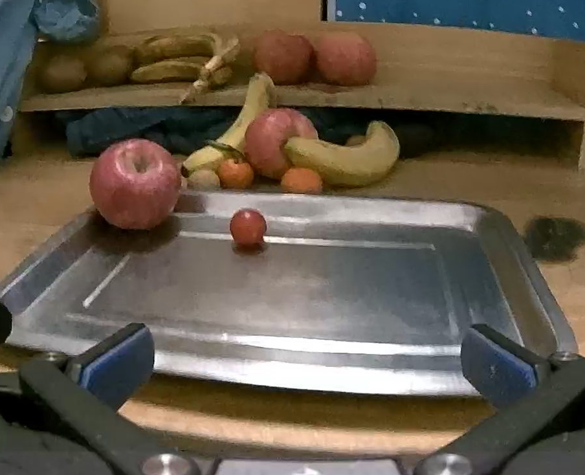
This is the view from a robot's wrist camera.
(1) Taking depth into account, what's the distance between point (453, 125) and point (493, 94)? Use a full sentence.
Solution: distance from point (453, 125) to point (493, 94) is roughly 5.8 cm
(2) So how far away from us is point (453, 125) in this picture? Use a full sentence.
Solution: The range from the camera to point (453, 125) is 50.2 cm.
(3) Which is further into the scene, point (249, 219) or point (551, 125)? Use a full sentence.
Solution: In this photo, of point (249, 219) and point (551, 125), the more distant one is point (551, 125).
(4) Tell me how far into the scene point (493, 94) sits, measured from the camera. Use a full sentence.
Solution: In this image, the depth of point (493, 94) is roughly 47.0 cm.
